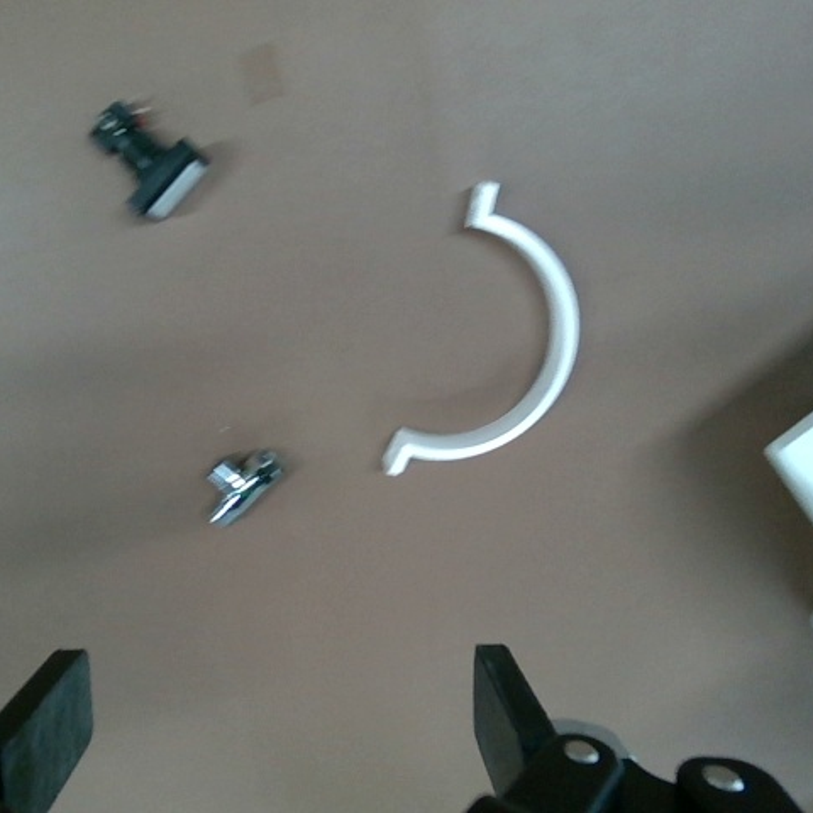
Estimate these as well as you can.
how much left or right till im lined up with the small metal fitting at (241, 481)
Measure in cm. No need to be exact. Tell me briefly. Around 5 cm left.
Tell me whether the jaws would still fall short of the small metal fitting at (241, 481) once pushed 20 cm along their axis. Write 1 for yes and 0 for no. 1
